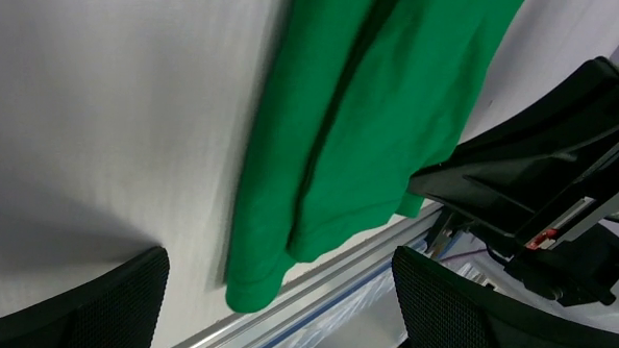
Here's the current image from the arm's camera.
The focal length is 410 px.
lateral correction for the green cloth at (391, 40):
right
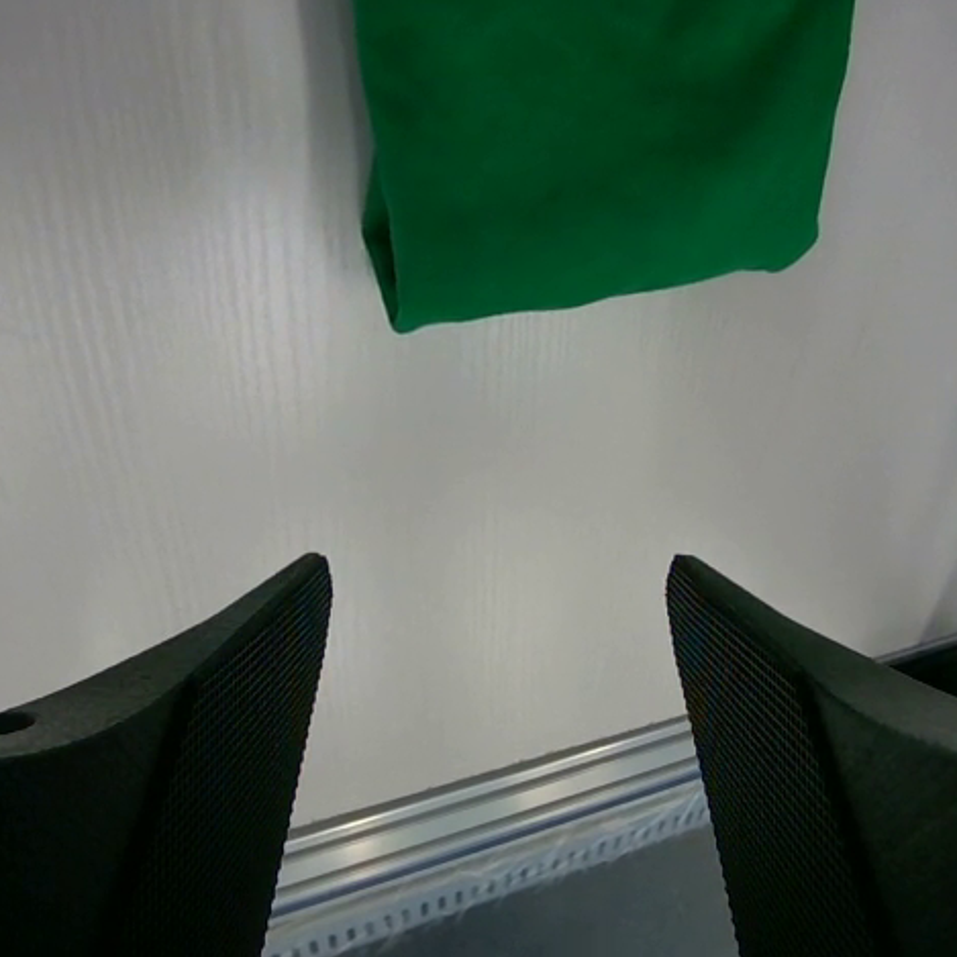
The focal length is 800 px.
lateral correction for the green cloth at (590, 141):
right
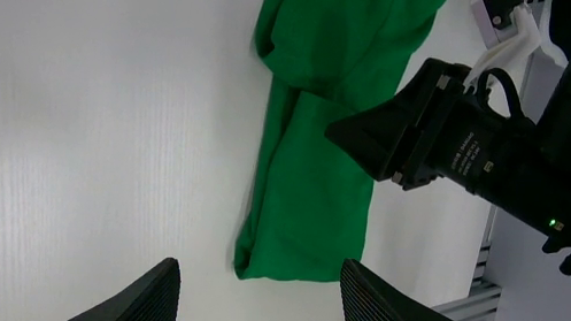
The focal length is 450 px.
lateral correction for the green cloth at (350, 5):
right
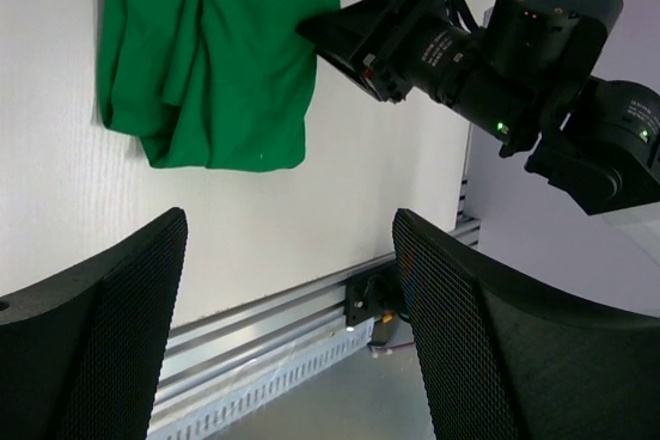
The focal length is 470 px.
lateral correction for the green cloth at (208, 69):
left
